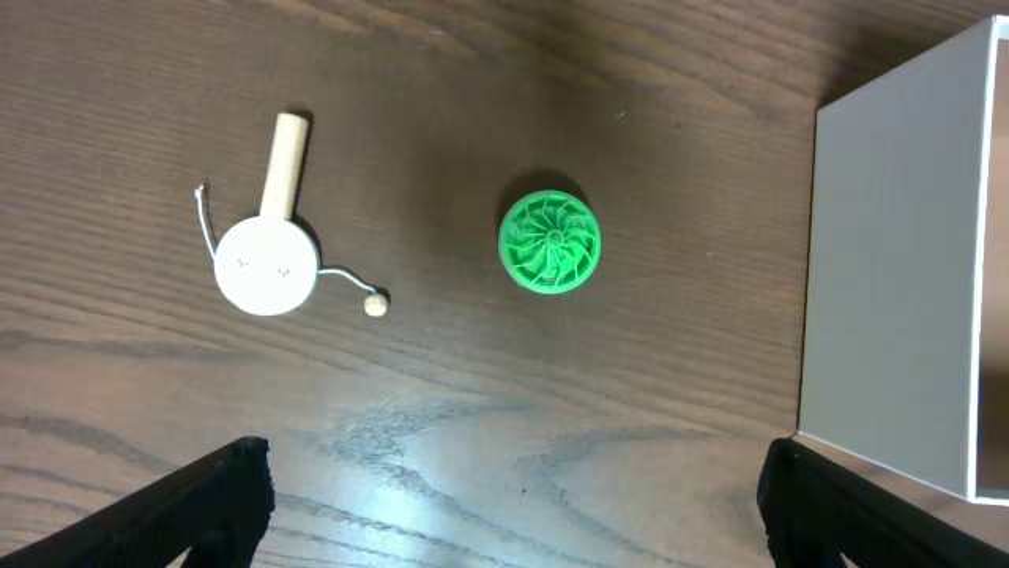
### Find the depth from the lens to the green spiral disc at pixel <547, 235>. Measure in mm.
252 mm

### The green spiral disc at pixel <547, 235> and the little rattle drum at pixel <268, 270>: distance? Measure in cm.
14.2 cm

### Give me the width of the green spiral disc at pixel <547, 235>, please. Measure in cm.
5.1 cm

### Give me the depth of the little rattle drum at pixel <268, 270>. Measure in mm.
259 mm

